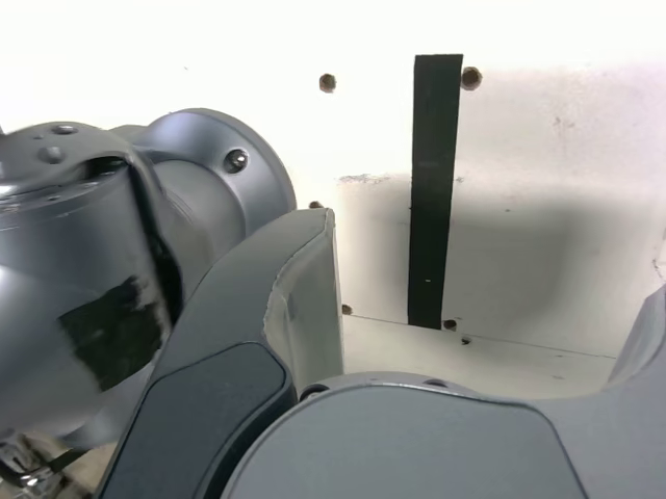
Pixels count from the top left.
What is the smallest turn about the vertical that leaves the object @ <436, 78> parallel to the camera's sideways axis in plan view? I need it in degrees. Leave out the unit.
86
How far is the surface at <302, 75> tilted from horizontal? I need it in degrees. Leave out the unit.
0
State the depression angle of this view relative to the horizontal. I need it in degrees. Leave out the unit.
55
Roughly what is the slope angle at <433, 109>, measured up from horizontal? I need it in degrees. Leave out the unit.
1
